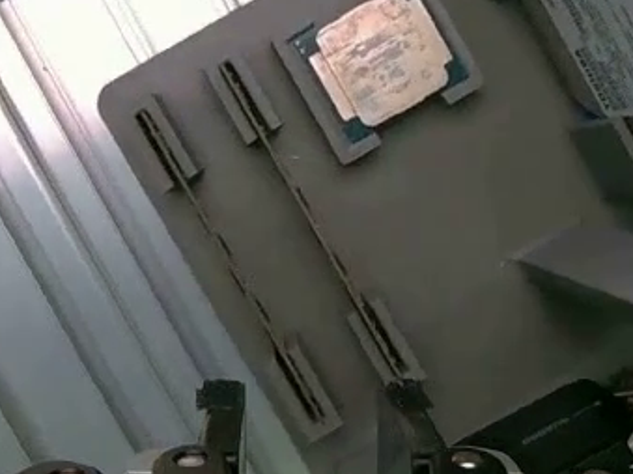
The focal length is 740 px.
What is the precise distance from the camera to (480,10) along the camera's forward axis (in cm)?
29.4

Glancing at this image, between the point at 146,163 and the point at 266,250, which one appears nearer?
the point at 146,163

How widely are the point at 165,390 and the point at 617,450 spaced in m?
0.170

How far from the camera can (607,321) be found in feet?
1.030

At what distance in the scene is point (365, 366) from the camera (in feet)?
0.999

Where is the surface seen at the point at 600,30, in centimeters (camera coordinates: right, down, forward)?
(9.5, -6.9, 24.7)

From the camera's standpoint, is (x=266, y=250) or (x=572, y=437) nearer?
(x=572, y=437)

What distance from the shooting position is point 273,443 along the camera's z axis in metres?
0.314

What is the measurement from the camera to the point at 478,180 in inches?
11.86

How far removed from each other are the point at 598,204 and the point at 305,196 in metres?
0.120

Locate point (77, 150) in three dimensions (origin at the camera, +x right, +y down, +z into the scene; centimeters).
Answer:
(-9.9, -3.6, 29.5)

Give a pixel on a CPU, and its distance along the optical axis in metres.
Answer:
[381, 64], 0.280 metres

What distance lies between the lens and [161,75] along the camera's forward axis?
0.941ft

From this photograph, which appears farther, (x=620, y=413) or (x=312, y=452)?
(x=312, y=452)

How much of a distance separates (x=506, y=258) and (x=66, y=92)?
19.2 cm

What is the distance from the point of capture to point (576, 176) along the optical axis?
0.305m

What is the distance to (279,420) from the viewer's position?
1.024 feet

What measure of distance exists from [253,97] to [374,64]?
0.049m
